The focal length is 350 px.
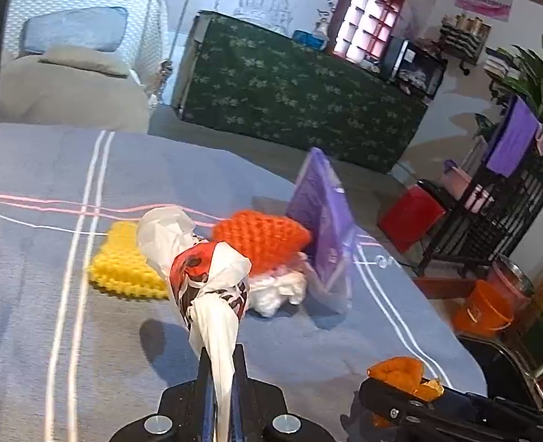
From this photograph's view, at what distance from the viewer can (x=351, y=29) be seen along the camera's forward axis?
2.439 meters

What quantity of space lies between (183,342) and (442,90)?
3065 millimetres

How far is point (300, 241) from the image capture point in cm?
27.9

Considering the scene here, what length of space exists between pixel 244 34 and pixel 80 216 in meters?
1.970

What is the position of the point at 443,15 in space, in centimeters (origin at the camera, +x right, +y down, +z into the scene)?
(156.7, -184.0, 245.0)

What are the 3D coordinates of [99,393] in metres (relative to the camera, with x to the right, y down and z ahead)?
(-0.094, 0.094, 0.160)

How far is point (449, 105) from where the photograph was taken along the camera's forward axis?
253.1cm

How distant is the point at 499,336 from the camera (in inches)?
68.32

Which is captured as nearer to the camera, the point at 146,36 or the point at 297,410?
the point at 297,410

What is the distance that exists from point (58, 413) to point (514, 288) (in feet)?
6.824

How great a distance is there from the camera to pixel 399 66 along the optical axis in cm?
249.4

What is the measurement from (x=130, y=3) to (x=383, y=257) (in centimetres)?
163.4

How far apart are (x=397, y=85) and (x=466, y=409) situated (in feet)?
9.348

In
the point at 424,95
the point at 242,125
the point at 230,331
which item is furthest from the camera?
the point at 424,95

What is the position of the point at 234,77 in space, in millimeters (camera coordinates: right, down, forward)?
(-205, -887, 2035)

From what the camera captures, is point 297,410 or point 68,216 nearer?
point 297,410

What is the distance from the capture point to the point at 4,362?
0.476 ft

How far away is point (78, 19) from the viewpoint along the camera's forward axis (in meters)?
1.234

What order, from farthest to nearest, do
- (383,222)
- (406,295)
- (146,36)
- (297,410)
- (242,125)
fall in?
(242,125) > (383,222) > (146,36) > (406,295) > (297,410)

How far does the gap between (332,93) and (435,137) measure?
3.264 ft

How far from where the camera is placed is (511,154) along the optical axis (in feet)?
4.233

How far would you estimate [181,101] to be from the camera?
6.924 feet

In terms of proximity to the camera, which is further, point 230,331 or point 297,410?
point 297,410
